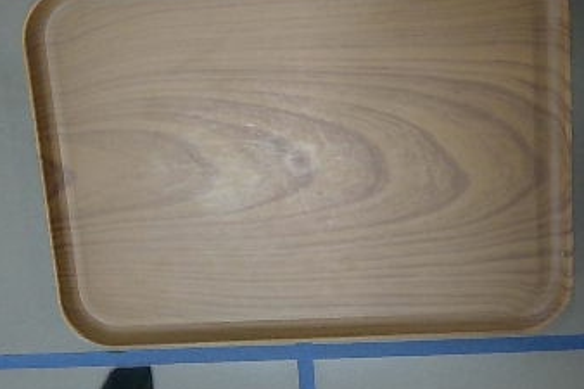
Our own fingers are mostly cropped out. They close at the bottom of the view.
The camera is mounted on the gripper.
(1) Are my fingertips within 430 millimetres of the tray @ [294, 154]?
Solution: Yes
